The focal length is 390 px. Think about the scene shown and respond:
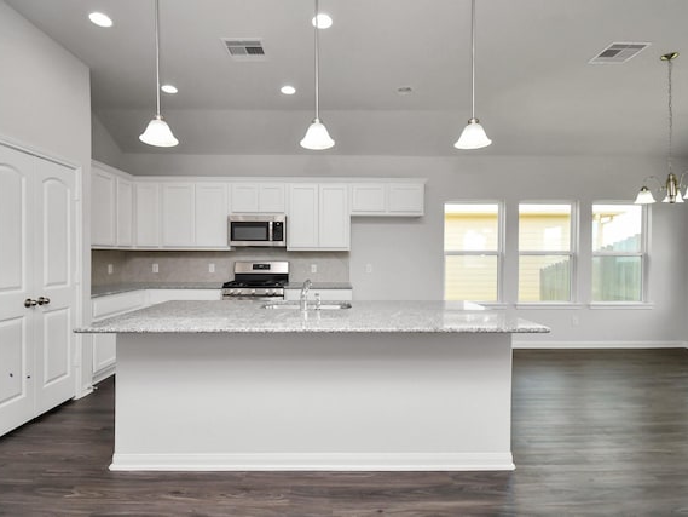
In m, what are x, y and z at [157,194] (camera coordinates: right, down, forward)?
(-2.45, -0.84, 4.98)

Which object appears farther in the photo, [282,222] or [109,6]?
[282,222]

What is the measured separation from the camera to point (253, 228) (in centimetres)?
503

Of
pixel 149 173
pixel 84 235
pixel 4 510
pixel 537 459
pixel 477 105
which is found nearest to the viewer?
pixel 4 510

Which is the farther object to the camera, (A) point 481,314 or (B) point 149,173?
(B) point 149,173

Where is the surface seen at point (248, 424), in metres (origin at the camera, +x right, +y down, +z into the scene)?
(-0.60, 1.04, 2.40)

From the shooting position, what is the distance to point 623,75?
3900 mm

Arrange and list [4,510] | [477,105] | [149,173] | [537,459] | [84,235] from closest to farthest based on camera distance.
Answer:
[4,510], [537,459], [84,235], [477,105], [149,173]

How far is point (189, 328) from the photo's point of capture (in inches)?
80.3

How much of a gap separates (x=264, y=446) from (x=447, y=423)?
45.9 inches

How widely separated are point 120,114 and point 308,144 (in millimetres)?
3522

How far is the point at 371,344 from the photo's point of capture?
2434 mm

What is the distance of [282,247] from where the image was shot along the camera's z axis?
5436 millimetres

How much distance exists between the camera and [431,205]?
5580mm

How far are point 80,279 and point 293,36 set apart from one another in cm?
285

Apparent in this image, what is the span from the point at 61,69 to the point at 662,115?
6.38m

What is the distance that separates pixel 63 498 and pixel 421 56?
4.07 metres

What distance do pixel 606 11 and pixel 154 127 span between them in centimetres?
327

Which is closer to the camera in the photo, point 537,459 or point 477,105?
point 537,459

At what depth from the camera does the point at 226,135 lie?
503 centimetres

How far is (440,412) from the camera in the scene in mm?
2454

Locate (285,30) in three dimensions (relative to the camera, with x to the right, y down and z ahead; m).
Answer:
(-0.47, -1.82, 3.07)

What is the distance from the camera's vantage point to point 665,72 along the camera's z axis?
12.5 feet
